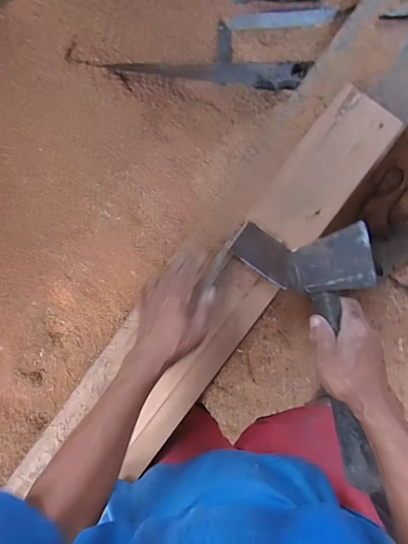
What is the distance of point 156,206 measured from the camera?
2.808 feet

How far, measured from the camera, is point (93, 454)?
0.40 m

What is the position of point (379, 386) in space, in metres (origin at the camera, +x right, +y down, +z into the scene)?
(0.197, 0.131, 0.461)

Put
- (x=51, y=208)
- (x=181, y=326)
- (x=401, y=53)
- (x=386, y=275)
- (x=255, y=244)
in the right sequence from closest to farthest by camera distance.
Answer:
(x=181, y=326) < (x=255, y=244) < (x=401, y=53) < (x=51, y=208) < (x=386, y=275)

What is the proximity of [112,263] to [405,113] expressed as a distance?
0.57 metres

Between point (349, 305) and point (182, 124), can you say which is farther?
point (182, 124)

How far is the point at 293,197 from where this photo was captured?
61.9 cm

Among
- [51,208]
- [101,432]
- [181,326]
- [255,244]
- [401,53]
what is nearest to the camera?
[101,432]

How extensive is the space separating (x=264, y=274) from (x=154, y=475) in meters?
0.34

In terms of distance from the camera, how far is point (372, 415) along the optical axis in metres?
0.44

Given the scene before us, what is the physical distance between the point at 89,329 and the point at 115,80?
505 mm

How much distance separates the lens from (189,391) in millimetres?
584

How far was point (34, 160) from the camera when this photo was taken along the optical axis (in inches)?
31.45

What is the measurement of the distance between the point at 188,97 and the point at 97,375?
0.62 m

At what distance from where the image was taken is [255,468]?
0.51m

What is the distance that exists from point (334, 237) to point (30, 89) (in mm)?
630

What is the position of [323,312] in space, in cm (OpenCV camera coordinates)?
(15.0, 5.3, 52.4)

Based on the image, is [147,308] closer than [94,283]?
Yes

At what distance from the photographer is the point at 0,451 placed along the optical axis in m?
0.86

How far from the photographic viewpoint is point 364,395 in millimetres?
453

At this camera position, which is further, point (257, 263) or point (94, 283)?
point (94, 283)

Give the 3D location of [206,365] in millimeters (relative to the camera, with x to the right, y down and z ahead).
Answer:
(3, 141, 585)

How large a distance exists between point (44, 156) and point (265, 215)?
473 millimetres
